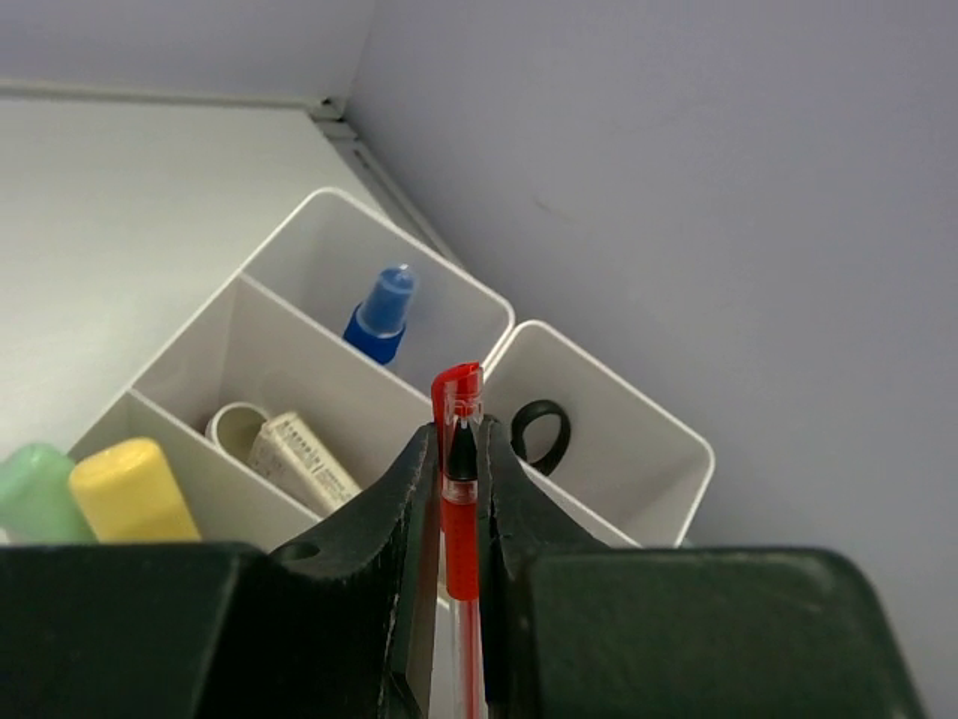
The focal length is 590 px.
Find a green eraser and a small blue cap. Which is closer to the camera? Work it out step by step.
Green eraser: at (38, 508), depth ≈ 16.5 cm
Small blue cap: at (377, 322), depth ≈ 23.0 cm
Compare the depths: 16.5 < 23.0
Answer: green eraser
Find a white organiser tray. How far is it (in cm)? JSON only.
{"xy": [261, 345], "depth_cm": 22.9}
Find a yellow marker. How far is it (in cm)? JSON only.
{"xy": [127, 495], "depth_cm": 16.3}
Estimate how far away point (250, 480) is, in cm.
19.1
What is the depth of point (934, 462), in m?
0.32
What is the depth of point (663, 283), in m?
0.40
